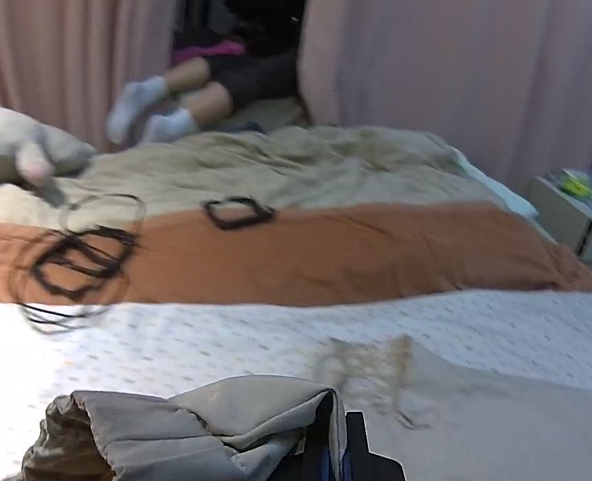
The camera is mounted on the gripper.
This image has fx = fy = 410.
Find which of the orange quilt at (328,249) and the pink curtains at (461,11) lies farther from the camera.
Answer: pink curtains
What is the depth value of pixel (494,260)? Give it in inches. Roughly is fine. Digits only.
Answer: 28
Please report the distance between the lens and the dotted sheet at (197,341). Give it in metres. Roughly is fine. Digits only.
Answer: 0.56
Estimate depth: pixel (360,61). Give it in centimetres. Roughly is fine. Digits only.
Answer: 129
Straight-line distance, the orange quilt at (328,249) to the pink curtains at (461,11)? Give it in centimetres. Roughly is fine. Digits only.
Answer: 115
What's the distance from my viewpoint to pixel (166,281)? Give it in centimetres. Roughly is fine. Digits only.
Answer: 62
